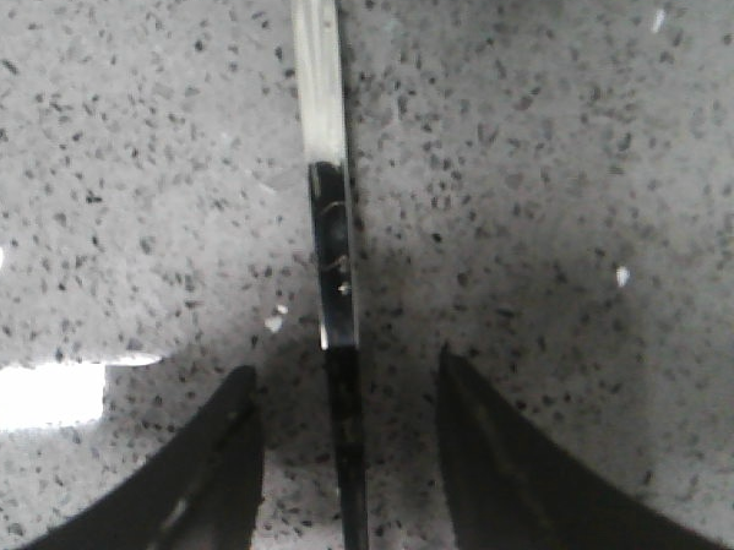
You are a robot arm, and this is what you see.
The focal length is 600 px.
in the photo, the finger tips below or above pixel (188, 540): above
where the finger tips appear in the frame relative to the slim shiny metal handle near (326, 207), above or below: below
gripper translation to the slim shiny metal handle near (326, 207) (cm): left 0.5 / up 3.5 / forward 1.7
